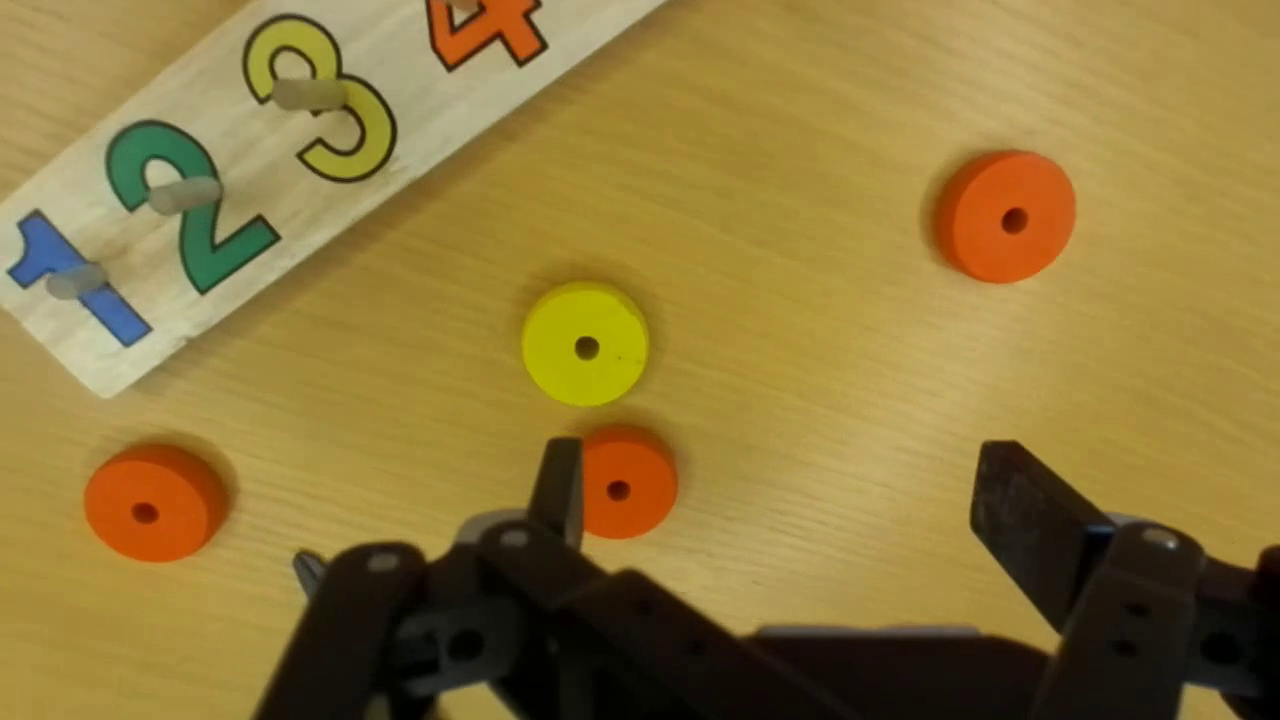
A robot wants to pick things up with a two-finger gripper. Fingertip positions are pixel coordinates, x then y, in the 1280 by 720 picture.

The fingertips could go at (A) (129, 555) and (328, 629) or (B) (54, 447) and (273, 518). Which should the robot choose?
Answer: B

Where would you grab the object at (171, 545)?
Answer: [[79, 432], [239, 559]]

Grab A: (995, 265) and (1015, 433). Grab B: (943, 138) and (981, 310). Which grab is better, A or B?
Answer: B

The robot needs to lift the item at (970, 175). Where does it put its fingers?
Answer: [[959, 310], [1042, 112]]

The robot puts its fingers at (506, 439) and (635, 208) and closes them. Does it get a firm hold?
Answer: Yes

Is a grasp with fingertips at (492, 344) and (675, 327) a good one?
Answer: Yes

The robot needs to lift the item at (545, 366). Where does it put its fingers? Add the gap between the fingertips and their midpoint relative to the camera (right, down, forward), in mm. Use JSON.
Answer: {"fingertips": [[486, 332], [678, 345]], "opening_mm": 57, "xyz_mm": [-18, -8, 217]}

